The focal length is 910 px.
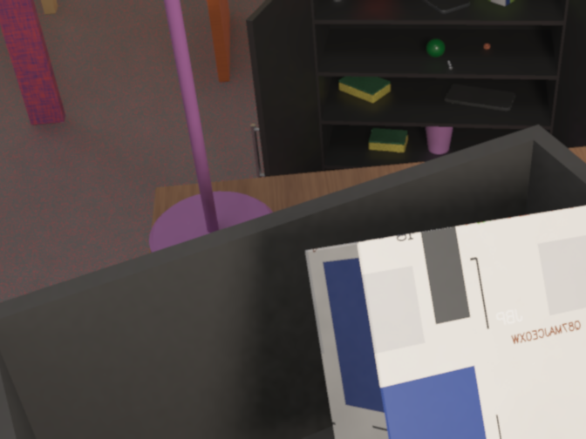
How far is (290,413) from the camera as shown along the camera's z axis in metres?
0.686

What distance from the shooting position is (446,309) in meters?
0.451

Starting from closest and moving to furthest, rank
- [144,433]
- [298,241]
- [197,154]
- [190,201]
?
[298,241] < [144,433] < [197,154] < [190,201]

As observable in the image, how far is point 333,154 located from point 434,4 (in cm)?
48.0

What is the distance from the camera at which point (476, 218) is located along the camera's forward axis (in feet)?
2.118

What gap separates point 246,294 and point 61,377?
128 millimetres

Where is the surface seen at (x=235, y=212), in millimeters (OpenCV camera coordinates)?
(-58, -7, 914)

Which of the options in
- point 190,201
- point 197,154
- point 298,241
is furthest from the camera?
point 190,201

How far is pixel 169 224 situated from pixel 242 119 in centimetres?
186.8

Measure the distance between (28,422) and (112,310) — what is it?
92 millimetres

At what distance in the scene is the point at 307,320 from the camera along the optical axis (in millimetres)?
634

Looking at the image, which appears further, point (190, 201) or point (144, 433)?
point (190, 201)

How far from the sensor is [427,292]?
0.448 m

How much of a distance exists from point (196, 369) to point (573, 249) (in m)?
0.267

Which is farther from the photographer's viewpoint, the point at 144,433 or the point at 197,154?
the point at 197,154

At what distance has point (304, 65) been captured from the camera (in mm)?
2051

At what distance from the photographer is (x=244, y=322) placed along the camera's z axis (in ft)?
2.003

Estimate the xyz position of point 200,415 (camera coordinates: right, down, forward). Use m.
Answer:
(-0.066, 0.139, 0.646)

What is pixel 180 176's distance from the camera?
2549 millimetres

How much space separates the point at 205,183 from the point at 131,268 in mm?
295

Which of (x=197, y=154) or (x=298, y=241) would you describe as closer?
(x=298, y=241)

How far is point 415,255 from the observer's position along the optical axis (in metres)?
0.447

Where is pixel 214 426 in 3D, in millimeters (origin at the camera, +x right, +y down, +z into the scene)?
(-57, 150, 659)
